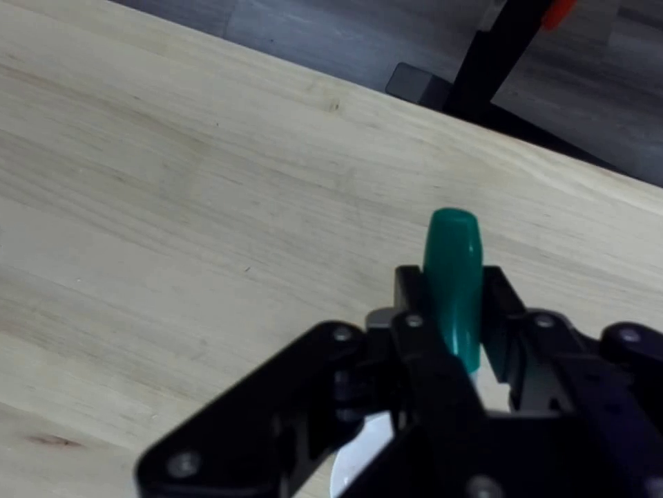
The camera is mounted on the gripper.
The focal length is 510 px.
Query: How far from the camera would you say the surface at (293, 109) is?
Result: 13.8 in
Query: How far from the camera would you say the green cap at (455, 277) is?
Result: 6.1 in
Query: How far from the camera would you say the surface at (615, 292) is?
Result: 12.8 in
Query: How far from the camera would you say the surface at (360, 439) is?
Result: 9.9 in
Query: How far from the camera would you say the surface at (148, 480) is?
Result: 3.1 in
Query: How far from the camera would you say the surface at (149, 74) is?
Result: 14.1 in
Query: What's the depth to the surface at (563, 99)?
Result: 44.5 in
